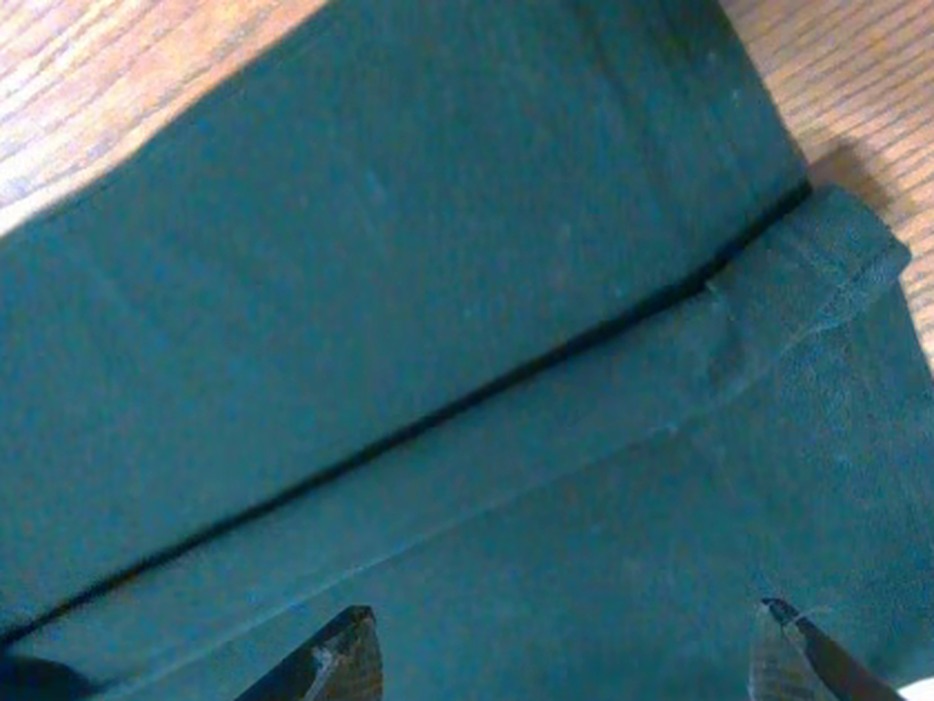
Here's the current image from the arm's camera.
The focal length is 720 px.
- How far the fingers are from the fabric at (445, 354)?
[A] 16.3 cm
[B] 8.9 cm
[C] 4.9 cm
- A
